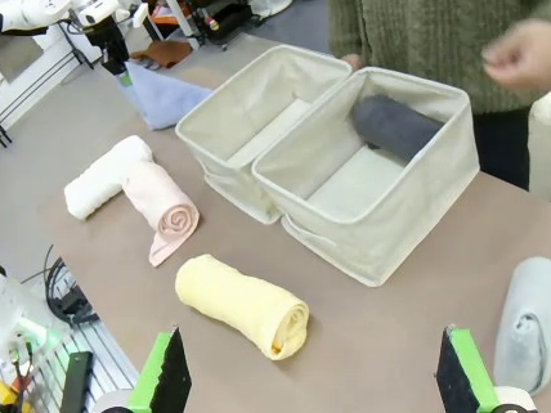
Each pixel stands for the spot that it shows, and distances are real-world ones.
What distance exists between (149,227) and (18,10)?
54.0 centimetres

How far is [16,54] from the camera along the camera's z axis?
3694 millimetres

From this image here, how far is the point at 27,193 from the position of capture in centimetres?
294.9

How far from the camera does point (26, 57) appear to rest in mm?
3771

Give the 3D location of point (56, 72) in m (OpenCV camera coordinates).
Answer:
(-2.086, -1.262, 3.975)

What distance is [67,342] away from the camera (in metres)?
0.975

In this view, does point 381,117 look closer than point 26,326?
Yes

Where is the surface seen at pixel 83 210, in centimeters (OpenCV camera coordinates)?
(-42.0, 0.7, 96.3)

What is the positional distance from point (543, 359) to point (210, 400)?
1.464 ft

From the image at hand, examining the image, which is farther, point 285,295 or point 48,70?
point 48,70

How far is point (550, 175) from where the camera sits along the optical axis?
1.648 meters

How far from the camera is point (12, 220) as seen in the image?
9.257 feet

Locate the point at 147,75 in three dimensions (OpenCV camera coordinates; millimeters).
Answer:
(-298, -302, 1027)

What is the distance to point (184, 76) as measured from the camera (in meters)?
1.238

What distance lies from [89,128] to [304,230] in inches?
115.38

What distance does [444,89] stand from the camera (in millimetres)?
653

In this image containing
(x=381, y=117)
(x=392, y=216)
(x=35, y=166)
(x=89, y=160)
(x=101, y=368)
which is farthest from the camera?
(x=35, y=166)

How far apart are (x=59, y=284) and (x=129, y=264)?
35.4cm

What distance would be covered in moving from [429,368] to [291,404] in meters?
0.186

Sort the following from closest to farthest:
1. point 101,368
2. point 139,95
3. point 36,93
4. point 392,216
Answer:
point 392,216 → point 101,368 → point 139,95 → point 36,93

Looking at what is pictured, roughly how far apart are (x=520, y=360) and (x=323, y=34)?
9.085ft

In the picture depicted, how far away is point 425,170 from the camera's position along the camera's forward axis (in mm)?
587

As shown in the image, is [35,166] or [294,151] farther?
[35,166]
